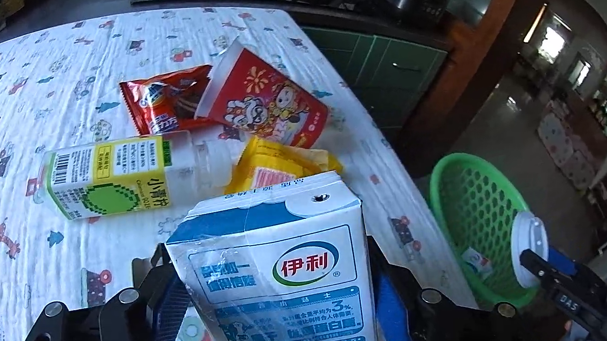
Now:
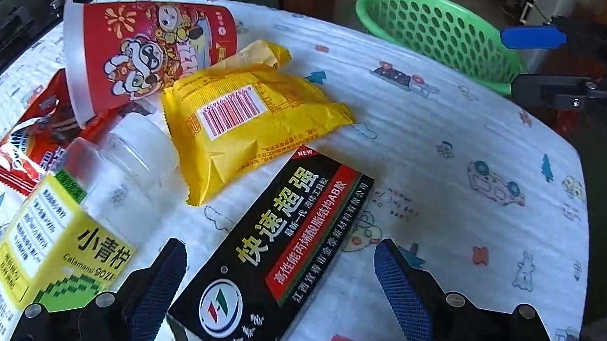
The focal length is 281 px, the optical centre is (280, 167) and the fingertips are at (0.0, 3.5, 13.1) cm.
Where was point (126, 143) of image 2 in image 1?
[208, 154]
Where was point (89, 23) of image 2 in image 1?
[237, 69]
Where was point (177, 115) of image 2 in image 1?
[248, 158]
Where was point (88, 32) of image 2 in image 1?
[233, 75]
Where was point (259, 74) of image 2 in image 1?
[307, 172]
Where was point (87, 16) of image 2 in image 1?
[238, 63]
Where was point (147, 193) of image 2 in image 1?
[200, 185]
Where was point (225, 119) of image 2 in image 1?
[266, 183]
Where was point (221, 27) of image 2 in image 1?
[313, 124]
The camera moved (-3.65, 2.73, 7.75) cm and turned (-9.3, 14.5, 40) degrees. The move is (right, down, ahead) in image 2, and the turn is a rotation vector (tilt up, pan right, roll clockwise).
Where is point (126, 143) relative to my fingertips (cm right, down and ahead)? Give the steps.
Match in image 1: (208, 154)
Lens distortion: too large to triangulate
Estimated depth ≈ 11.5 cm
Right of the camera ≈ -7.1 cm
Down from the camera ≈ -1.1 cm
From the fingertips = (right, down, depth) - fingertips = (-7.1, -1.1, 11.5) - (0.0, 3.5, 13.1) = (-7.1, -4.6, -1.6) cm
Is that point where the fingertips would close? no
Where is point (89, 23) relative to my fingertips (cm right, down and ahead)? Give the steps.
Match in image 1: (237, 69)
Lens distortion: too large to triangulate
Estimated depth ≈ 11.4 cm
Right of the camera ≈ -10.7 cm
Down from the camera ≈ -8.1 cm
From the fingertips = (right, down, depth) - fingertips = (-10.7, -8.1, 11.4) - (0.0, 3.5, 13.1) = (-10.7, -11.6, -1.7) cm
Is that point where the fingertips would close? no
